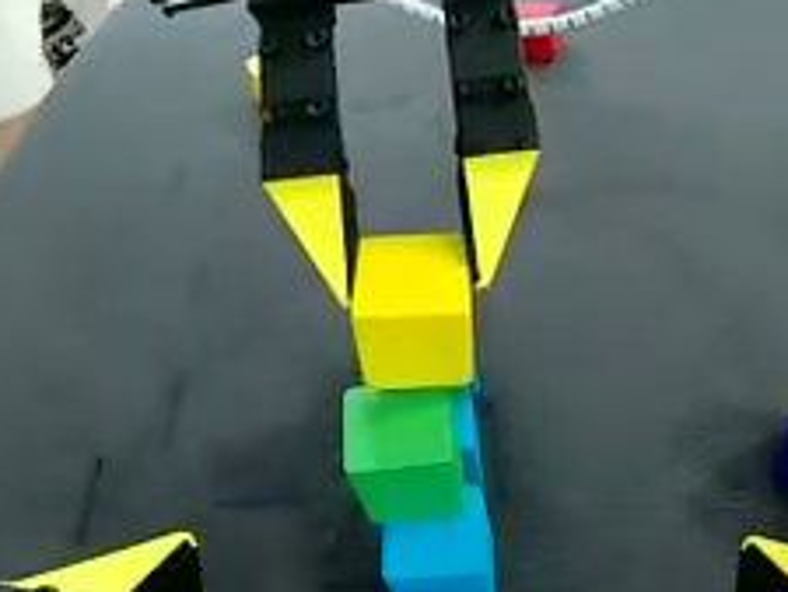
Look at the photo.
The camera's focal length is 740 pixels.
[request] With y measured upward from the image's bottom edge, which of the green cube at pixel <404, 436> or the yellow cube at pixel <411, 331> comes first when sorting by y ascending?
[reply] the green cube
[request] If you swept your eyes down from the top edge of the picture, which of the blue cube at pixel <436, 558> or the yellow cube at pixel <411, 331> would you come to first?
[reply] the yellow cube
